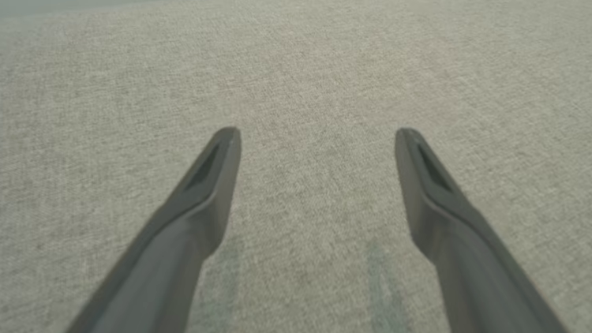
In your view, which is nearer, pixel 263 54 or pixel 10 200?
pixel 10 200

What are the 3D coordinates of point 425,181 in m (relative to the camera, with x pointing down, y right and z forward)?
(0.003, 0.028, 0.083)

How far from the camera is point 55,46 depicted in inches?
8.29

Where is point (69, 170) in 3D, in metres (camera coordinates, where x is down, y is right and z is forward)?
(0.001, -0.085, 0.145)

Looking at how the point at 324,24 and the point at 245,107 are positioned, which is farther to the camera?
the point at 324,24

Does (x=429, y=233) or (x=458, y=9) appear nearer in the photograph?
(x=429, y=233)

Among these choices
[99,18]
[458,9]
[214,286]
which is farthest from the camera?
[458,9]

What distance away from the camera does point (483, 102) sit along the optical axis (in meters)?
0.190

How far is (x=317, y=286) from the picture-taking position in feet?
0.398

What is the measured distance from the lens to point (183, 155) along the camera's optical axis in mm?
153

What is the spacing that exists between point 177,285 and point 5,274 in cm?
7.9

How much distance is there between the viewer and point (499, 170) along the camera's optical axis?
0.158 m

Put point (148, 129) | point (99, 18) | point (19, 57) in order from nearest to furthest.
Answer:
point (148, 129)
point (19, 57)
point (99, 18)

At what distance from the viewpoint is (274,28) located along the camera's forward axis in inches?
9.39

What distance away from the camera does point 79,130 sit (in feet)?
0.523

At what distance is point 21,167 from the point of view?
0.144 meters

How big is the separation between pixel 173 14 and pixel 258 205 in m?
0.179

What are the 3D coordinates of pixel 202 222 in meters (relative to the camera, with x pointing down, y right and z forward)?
(0.011, -0.019, 0.080)

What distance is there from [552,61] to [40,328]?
0.280 meters

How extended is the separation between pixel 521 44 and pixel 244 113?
0.642 feet

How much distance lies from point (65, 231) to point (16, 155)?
0.152 feet

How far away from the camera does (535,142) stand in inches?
6.77

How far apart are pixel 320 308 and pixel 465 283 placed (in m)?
0.057
